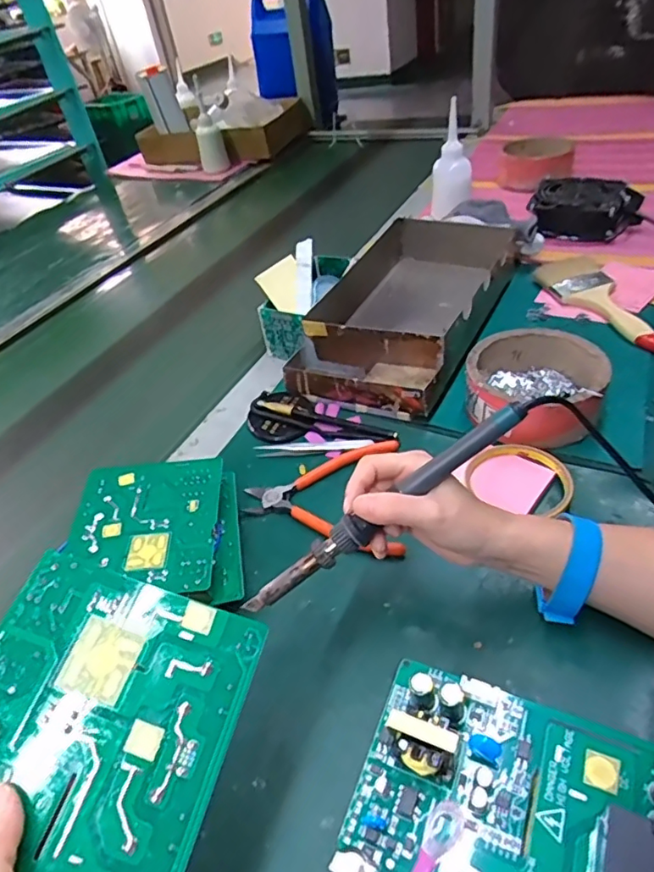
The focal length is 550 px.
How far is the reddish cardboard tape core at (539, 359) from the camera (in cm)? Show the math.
Opposite edges: (465, 376), (612, 376)
Actual span across the view ≈ 14.1 cm
Span in the image = 612 − 465 = 147 px
Depth = focal length × actual span ÷ span in the image = 550 × 14.1 ÷ 147 = 52.8 cm
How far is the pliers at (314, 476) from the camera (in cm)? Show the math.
Opposite edges: (244, 490), (405, 553)
Actual span across the view ≈ 15.2 cm
Span in the image = √((405 − 244)² + (553 − 490)²) = 173 px
Depth = focal length × actual span ÷ span in the image = 550 × 15.2 ÷ 173 = 48.3 cm
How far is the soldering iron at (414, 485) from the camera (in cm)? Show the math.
Opposite edges: (252, 612), (513, 405)
Actual span across the view ≈ 20.6 cm
Span in the image = √((513 − 252)² + (612 − 405)²) = 333 px
Depth = focal length × actual span ÷ span in the image = 550 × 20.6 ÷ 333 = 34.0 cm
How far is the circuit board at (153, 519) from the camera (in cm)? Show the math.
Opposite edges: (69, 529), (216, 529)
Actual span across the view ≈ 11.7 cm
Span in the image = 216 − 69 = 147 px
Depth = focal length × actual span ÷ span in the image = 550 × 11.7 ÷ 147 = 43.8 cm
